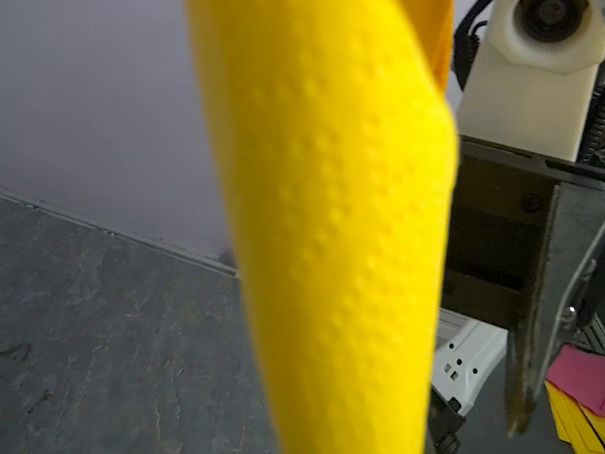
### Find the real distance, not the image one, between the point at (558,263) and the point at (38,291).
approx 659mm

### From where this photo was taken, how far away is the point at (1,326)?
About 596mm.

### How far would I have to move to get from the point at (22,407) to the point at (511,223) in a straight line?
Around 539mm, point to point.

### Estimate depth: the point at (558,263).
About 133mm from the camera.

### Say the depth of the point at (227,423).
Around 579mm.

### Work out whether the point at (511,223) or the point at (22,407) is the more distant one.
The point at (22,407), by depth.

